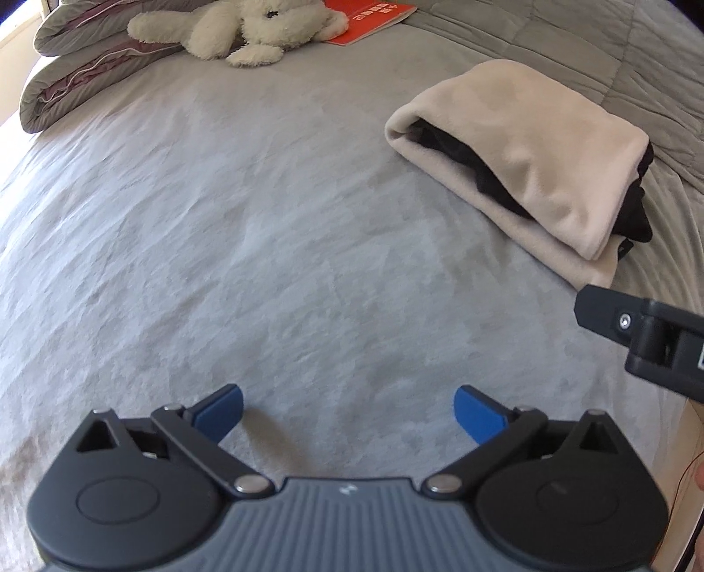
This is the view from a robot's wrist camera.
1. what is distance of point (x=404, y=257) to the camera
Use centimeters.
around 18.3 centimeters
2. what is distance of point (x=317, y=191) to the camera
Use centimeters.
around 20.9 centimeters
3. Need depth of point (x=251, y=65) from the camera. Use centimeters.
around 30.5 centimeters
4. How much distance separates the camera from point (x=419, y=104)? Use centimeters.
around 17.5 centimeters
